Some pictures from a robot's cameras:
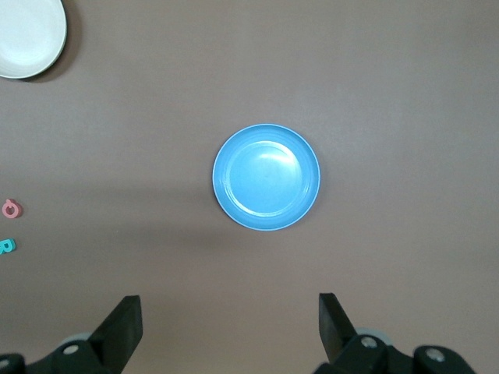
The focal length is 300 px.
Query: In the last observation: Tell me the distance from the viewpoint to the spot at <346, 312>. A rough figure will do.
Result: 60 cm
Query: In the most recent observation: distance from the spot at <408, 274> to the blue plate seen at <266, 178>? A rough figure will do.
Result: 34 cm
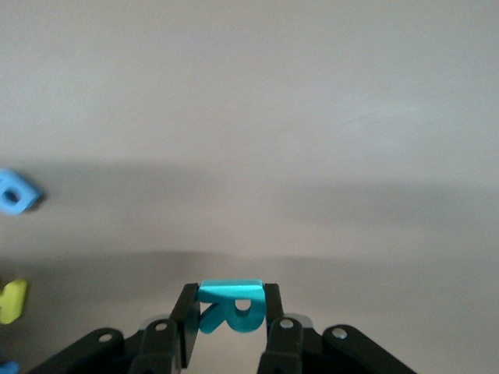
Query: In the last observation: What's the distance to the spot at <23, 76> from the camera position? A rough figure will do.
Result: 21 cm
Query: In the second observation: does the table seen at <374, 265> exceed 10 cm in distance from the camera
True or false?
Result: true
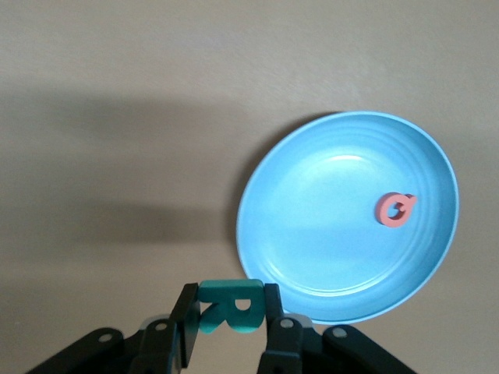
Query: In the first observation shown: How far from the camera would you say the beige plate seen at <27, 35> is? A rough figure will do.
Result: 56 cm
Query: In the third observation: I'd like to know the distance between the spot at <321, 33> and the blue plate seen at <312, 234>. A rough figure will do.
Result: 17 cm
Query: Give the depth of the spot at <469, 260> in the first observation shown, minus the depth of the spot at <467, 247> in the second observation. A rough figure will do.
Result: 33 cm
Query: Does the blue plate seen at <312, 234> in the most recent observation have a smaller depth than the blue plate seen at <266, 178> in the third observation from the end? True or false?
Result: true
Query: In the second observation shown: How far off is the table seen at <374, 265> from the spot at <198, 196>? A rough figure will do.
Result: 15 cm
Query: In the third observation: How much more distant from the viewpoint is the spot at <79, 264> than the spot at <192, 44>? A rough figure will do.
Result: 4 cm
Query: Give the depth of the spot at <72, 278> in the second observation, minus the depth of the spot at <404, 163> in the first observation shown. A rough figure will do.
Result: -34 cm
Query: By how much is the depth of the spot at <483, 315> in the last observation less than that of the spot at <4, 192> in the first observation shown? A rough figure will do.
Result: 27 cm
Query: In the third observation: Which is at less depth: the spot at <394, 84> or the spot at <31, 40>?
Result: the spot at <31, 40>
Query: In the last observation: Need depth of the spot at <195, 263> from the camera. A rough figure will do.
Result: 28 cm
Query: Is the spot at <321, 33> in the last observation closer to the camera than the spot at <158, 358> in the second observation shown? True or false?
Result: false
